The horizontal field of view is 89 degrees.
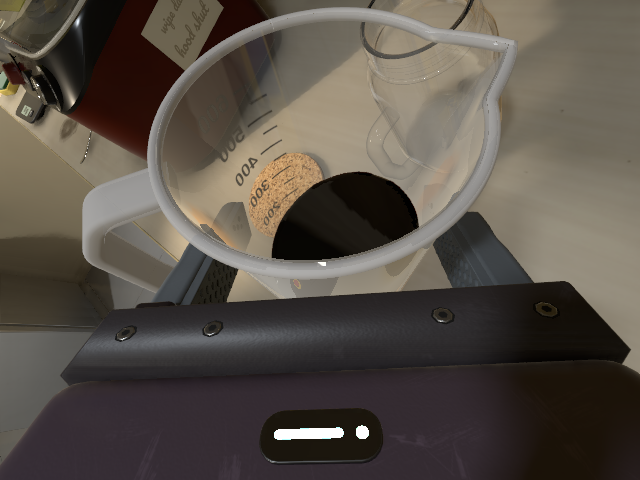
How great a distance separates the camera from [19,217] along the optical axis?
1.77 m

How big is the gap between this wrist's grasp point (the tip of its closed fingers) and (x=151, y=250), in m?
1.98

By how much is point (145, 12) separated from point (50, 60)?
3.93 inches

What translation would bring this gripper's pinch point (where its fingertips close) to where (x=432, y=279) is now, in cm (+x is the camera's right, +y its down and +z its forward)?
(8.5, 4.7, 10.4)

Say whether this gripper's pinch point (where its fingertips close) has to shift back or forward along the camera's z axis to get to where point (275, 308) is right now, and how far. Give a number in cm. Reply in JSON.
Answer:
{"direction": "back", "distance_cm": 8.6}

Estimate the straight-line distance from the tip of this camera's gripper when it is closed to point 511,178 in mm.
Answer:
176

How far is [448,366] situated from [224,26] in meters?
0.44

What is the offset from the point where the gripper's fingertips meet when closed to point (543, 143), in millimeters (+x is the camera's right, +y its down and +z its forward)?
(166, -60, 91)

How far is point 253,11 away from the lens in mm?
396

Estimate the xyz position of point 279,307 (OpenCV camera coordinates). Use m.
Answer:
(-0.010, 0.016, 0.077)

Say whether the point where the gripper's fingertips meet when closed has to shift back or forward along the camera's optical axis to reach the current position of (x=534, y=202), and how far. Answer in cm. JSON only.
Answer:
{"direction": "forward", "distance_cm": 8.3}

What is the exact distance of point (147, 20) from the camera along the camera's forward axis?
32.5 cm

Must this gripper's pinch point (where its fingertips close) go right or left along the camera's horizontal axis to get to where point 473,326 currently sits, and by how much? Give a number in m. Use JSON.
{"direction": "right", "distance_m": 0.024}

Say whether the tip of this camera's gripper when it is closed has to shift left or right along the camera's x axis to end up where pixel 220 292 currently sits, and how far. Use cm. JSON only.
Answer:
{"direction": "left", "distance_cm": 4.4}

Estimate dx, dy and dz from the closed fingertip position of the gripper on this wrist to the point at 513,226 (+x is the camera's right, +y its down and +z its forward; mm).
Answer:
(140, 4, 85)

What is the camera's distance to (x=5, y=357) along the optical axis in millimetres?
1448

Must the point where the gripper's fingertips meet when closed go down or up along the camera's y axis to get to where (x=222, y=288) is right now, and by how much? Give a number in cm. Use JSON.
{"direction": "down", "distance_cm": 3.3}

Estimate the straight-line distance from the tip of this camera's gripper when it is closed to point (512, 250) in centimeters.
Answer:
16.1

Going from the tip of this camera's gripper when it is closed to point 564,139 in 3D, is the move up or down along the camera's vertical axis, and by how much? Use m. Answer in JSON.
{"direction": "up", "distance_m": 0.061}

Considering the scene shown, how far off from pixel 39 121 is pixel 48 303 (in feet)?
4.39
